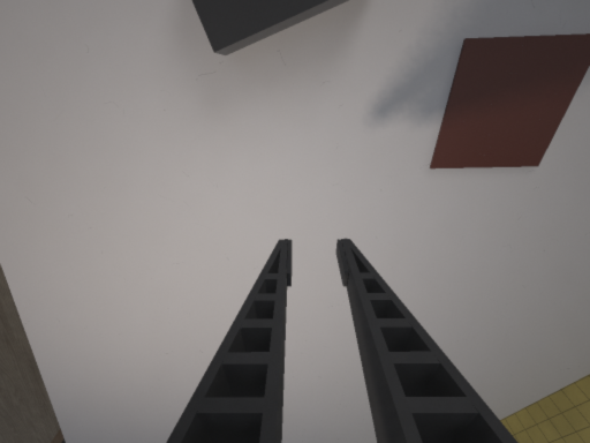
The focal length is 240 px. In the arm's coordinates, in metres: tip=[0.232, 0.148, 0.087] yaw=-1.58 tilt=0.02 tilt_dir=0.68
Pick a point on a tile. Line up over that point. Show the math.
Tile: at (509, 99)
Spot straight below the gripper: (308, 167)
Offset right in the image ≈ 0.151 m
Offset up in the image ≈ 0.052 m
Image right, in the arm's axes = (cos(yaw), sin(yaw)) = (cos(-1.58), sin(-1.58)) = (-0.009, -1.000)
Image up, in the arm's axes = (-sin(yaw), cos(yaw)) = (1.000, -0.009)
Move = offset right × image right + offset up × image up = 0.151 × (-0.009, -1.000) + 0.052 × (1.000, -0.009) = (0.051, -0.151) m
Target = tip + move = (0.232, 0.148) + (0.051, -0.151) = (0.283, -0.003) m
Distance to move = √(0.051² + (-0.151)²) = 0.159 m
Already lined up (within 0.02 m)? 0.159 ≥ 0.02, so no
